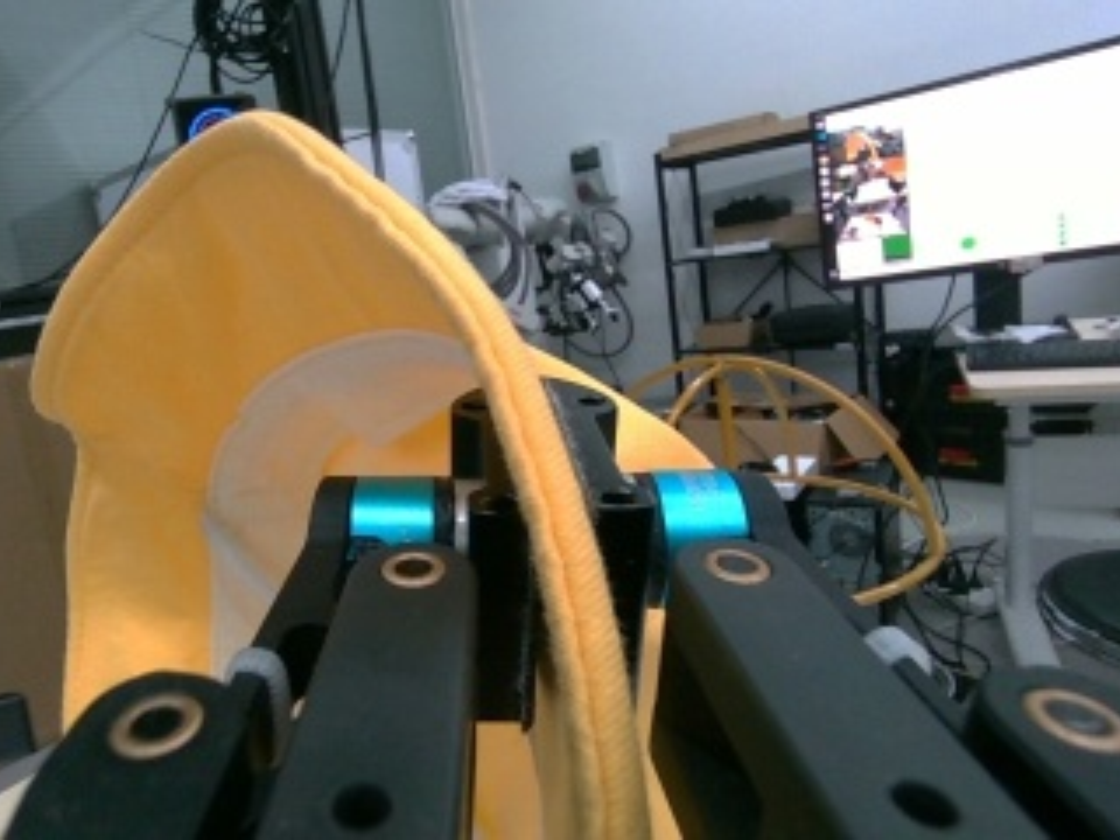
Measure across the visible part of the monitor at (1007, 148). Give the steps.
Actual span ≈ 34.5 cm
Endpoints: (996, 71), (1025, 261)
Apparent span = √((1025 − 996)² + (261 − 71)²) = 192 px
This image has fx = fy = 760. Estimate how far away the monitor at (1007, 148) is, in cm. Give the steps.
Distance = focal length × actual span ÷ apparent span = 760 × 34.5 ÷ 192 = 136.6 cm
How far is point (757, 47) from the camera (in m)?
2.865
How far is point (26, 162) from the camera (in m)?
2.395
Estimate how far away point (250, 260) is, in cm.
17.4
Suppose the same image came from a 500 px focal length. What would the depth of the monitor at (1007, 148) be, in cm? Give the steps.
Distance = focal length × actual span ÷ apparent span = 500 × 34.5 ÷ 192 = 89.8 cm
